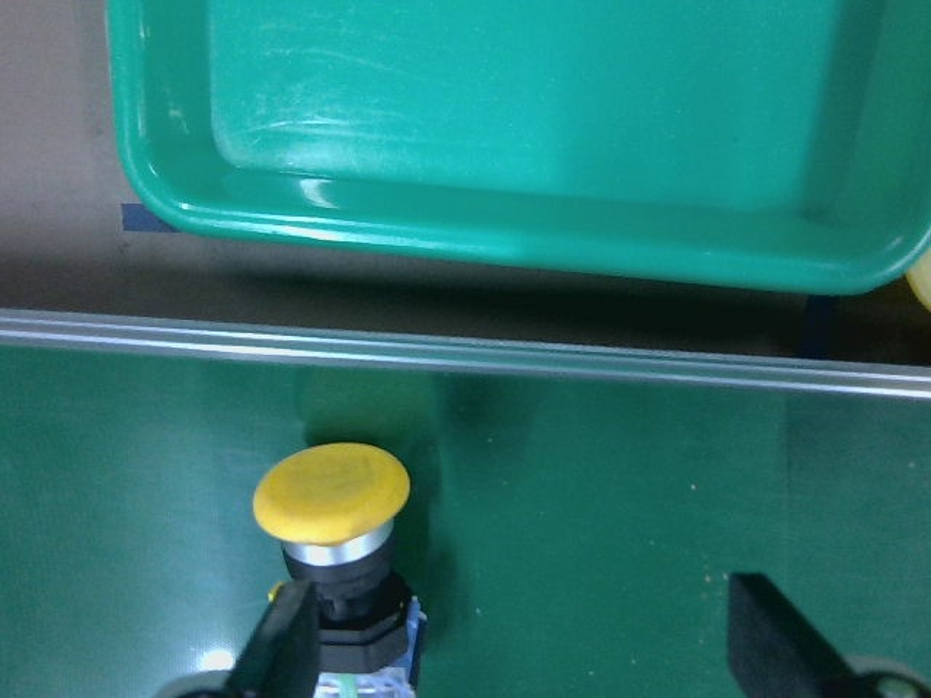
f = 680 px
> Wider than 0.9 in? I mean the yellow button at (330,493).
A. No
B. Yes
B
